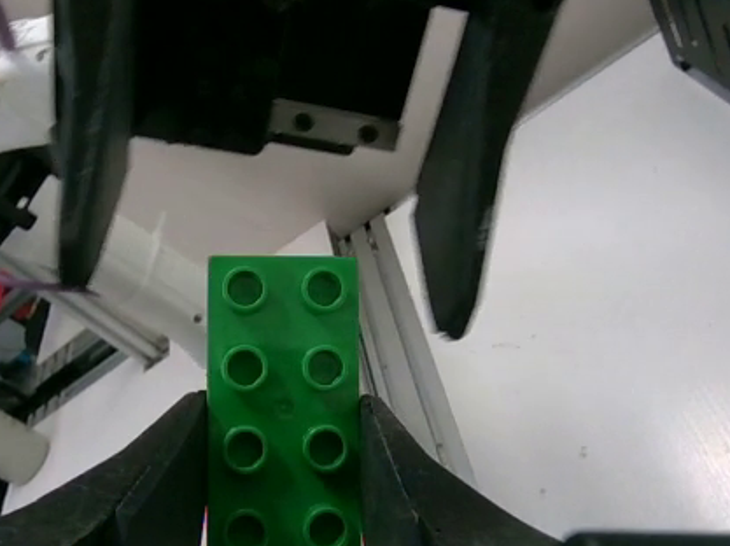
Which is more close to camera, the spot at pixel (51, 408) or the spot at pixel (491, 256)?
(1) the spot at pixel (51, 408)
(2) the spot at pixel (491, 256)
Answer: (2) the spot at pixel (491, 256)
How far is the spot at pixel (438, 140) from where the picture was taken?
(1) 388 millimetres
(2) 183 millimetres
Answer: (2) 183 millimetres
What is the true 3D distance from the spot at pixel (555, 405) to the spot at pixel (606, 153)?
(1) 476 millimetres
(2) 267 millimetres
(3) 848 millimetres
Answer: (2) 267 millimetres
Please verify whether the lens is less than 400 millimetres from the spot at pixel (606, 153).
(1) No
(2) Yes
Answer: (1) No
Depth reading at the spot at pixel (450, 359)?
(1) 181 millimetres
(2) 335 millimetres
(3) 1159 millimetres
(4) 623 millimetres
Answer: (4) 623 millimetres
